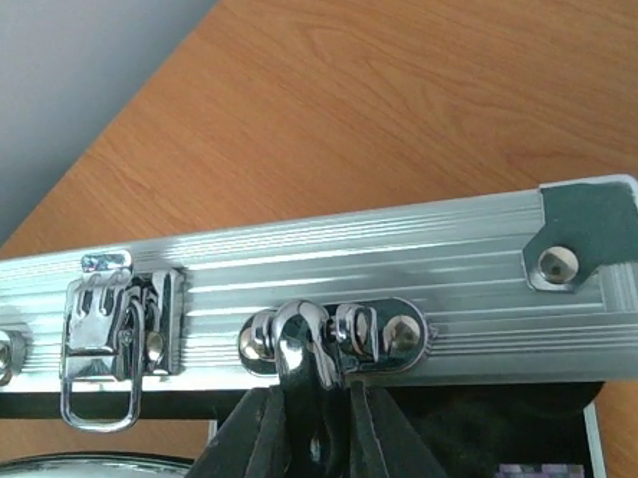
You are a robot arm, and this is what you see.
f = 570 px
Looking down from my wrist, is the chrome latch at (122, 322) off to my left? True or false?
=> True
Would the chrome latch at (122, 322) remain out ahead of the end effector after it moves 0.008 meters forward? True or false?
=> True
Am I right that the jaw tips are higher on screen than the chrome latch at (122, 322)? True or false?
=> False
